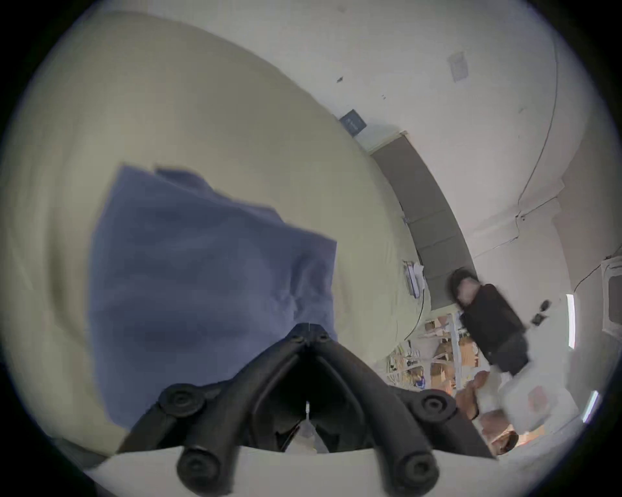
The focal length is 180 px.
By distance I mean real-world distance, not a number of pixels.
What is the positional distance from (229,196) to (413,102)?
136.5 centimetres

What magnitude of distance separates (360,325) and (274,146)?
13.99 inches

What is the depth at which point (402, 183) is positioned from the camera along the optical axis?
98.2 centimetres

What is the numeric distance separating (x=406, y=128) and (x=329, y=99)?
2.067 ft

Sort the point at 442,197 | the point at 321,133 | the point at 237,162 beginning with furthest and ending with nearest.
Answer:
1. the point at 442,197
2. the point at 321,133
3. the point at 237,162

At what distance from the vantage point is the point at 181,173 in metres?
0.14

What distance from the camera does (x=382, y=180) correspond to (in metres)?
0.94

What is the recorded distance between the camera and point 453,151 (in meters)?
1.24

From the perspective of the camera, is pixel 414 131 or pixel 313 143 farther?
pixel 414 131

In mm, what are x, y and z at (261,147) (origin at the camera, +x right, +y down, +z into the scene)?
(-78, -159, 252)

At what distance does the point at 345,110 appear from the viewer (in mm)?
910

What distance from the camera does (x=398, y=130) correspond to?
106.4 centimetres

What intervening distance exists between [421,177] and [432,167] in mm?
855

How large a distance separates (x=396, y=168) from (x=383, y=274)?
0.89 m

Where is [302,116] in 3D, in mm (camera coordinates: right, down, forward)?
(-26, -399, 457)

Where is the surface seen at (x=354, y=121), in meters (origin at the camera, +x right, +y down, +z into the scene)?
(0.282, -0.839, 0.994)

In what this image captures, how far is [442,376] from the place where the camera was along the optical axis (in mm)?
2212

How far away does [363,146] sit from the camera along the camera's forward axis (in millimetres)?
1198

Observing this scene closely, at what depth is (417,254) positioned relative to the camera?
2.834 ft

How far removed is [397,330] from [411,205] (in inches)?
30.03

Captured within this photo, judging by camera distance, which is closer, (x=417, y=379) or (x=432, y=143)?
(x=432, y=143)

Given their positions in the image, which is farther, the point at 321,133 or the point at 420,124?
the point at 420,124

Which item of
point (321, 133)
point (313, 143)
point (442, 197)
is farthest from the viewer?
point (442, 197)
